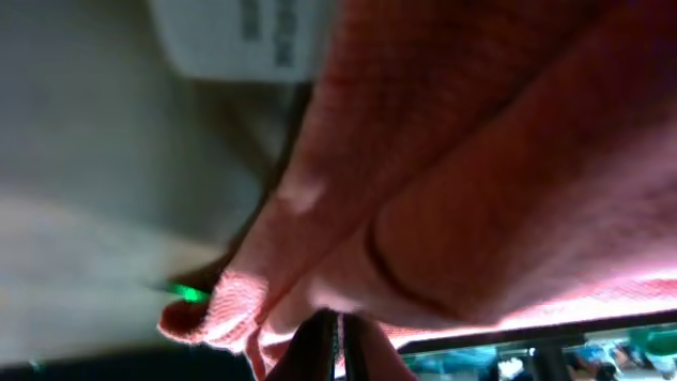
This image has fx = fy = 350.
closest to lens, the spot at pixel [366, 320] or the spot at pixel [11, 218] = The spot at pixel [11, 218]
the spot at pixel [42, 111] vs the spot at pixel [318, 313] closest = The spot at pixel [42, 111]
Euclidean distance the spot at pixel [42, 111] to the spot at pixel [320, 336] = 2.3 inches
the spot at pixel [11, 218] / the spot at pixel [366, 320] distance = 2.5 inches
